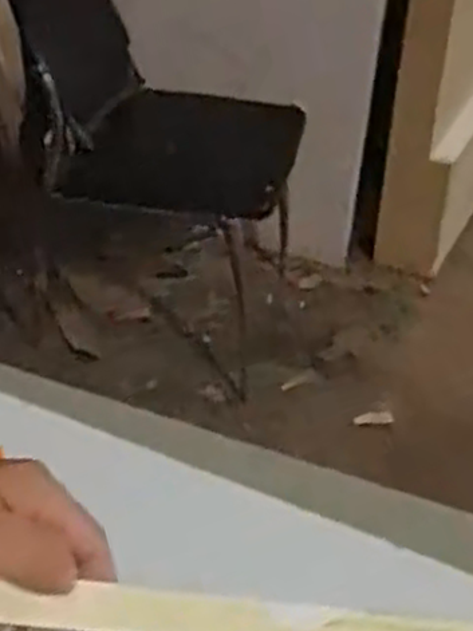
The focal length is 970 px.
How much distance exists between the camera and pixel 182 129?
203.9cm

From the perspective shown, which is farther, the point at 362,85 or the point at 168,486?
the point at 362,85

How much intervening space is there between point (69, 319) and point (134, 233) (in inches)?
9.34

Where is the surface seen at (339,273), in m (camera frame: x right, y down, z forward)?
(0.232, -0.096, 2.219)

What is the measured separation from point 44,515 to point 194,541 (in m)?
0.162

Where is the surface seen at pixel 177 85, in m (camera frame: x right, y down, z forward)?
(-0.124, -0.486, 2.019)

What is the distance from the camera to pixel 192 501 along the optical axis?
59.5 cm

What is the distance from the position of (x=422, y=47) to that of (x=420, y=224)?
16.54 inches

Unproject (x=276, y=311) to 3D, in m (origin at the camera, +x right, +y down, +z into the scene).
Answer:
(0.085, -0.010, 2.097)

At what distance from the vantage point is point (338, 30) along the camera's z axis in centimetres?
191.7

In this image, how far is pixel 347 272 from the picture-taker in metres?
2.219

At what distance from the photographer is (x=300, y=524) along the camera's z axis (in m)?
0.574

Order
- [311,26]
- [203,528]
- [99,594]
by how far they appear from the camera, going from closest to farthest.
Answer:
[99,594], [203,528], [311,26]

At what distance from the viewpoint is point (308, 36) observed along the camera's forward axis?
1934 mm

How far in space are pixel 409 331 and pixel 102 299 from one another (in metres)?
0.654

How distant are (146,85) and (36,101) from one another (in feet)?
1.144

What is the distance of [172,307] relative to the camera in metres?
2.084

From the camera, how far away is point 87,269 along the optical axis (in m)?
2.098

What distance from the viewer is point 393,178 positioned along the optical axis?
2207mm

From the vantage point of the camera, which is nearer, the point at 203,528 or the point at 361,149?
the point at 203,528

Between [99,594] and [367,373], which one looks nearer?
[99,594]

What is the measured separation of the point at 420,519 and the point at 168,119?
5.084 feet

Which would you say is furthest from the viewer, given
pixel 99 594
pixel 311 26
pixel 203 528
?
pixel 311 26
